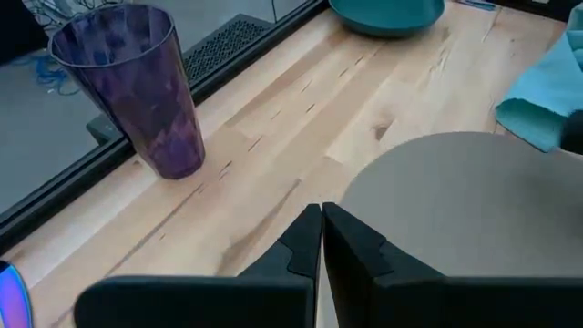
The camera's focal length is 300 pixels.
[INFO] gripper lateral delta to the light blue napkin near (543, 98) (millimetres; use signs: + is left): -302
[INFO] the light blue napkin vertical offset from gripper line, end-effector frame (millimetres; positive means down): -11
[INFO] fingertip approach distance the light blue napkin (millimetres): 279
